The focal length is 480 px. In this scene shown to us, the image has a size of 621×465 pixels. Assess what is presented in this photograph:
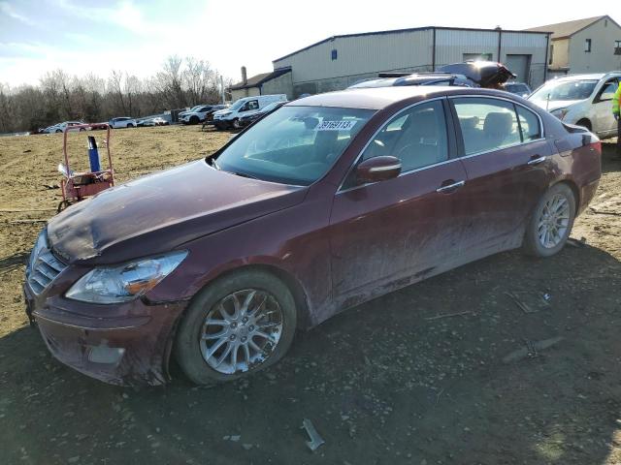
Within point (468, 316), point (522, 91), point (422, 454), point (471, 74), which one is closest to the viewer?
point (422, 454)

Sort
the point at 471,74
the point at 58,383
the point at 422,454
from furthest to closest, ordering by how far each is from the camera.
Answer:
1. the point at 471,74
2. the point at 58,383
3. the point at 422,454

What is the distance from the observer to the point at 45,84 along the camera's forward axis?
3105 inches

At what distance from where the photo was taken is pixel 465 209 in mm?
3705

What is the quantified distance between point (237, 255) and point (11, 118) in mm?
81393

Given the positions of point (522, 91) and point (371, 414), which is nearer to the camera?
point (371, 414)

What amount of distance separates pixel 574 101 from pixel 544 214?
7.44 m

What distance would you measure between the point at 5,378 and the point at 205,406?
1.37m

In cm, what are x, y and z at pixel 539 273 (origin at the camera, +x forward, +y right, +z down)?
(436, 206, 37)

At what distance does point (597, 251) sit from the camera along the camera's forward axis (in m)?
4.85

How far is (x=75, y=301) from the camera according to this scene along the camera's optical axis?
8.44ft

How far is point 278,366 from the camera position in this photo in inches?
121

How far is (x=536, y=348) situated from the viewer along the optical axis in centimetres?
325

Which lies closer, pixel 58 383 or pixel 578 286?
pixel 58 383

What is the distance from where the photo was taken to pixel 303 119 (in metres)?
3.90

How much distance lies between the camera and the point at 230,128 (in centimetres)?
2681

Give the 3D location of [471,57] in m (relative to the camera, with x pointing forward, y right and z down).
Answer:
(38.09, 12.64, -13.79)

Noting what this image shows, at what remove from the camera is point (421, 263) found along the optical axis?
355cm

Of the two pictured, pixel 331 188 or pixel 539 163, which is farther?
pixel 539 163

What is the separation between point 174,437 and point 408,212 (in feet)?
6.63

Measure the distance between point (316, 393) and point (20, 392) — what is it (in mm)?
1784

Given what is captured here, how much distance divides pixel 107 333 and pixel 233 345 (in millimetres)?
715

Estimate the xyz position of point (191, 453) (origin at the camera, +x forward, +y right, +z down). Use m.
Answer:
(2.38, -0.59, 1.09)
